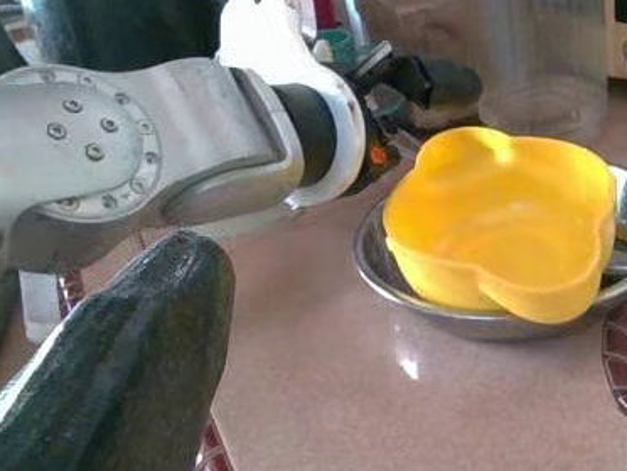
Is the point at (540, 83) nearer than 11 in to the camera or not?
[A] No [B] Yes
A
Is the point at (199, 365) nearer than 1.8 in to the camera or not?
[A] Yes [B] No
B
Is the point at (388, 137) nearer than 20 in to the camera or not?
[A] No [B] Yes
B
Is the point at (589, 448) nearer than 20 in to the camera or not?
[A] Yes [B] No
A
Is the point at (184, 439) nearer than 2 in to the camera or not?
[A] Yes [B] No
B
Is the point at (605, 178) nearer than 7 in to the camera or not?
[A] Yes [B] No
B
